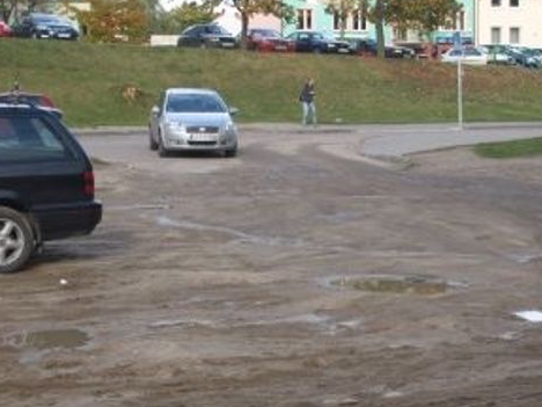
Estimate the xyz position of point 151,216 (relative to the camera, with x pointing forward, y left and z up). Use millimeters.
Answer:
(22374, 1658, -178)

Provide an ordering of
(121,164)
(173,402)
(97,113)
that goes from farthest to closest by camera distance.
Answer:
(97,113) → (121,164) → (173,402)

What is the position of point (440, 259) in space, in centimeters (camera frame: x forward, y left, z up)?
(1745, -184, -60)

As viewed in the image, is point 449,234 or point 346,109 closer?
point 449,234

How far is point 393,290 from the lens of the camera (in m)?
14.9

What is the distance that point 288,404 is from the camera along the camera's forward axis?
9.81 metres

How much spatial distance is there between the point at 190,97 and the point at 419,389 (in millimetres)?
28340

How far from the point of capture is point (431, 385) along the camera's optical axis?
10432 millimetres

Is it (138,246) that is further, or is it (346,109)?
(346,109)

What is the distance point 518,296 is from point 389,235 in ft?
17.5

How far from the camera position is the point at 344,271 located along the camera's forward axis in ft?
53.2

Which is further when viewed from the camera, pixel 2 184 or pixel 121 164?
pixel 121 164

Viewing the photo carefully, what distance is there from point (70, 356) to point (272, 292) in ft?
11.5

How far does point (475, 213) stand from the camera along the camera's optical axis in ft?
75.2

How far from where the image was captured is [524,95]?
241 feet

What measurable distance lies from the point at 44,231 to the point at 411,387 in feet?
22.2

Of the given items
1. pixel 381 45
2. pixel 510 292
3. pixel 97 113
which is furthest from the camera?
pixel 381 45

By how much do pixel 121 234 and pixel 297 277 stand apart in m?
4.70

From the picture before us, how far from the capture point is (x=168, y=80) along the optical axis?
211ft

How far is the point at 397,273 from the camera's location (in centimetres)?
1620

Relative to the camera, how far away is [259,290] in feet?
48.5

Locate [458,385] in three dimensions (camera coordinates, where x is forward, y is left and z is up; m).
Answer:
(10.44, -1.22, -1.18)

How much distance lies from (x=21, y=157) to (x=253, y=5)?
55.7 meters
